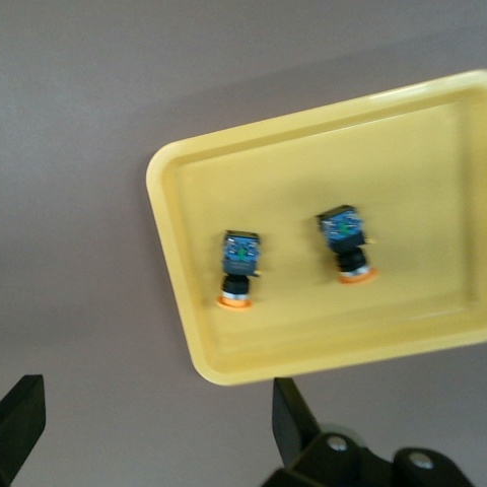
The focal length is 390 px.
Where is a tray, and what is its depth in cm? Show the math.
Position in the image: (440, 142)
Edge pixels: (321, 106), (381, 359)
Size in the image = sqrt((381 - 321)^2 + (359 - 106)^2) = 260 px
Physical size: about 26.7 cm
Depth = focal length * physical size / size in the image = 390 * 26.7 / 260 = 40.0 cm
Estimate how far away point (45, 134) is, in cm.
39.9
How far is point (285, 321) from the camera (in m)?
0.436
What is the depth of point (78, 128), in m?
0.395
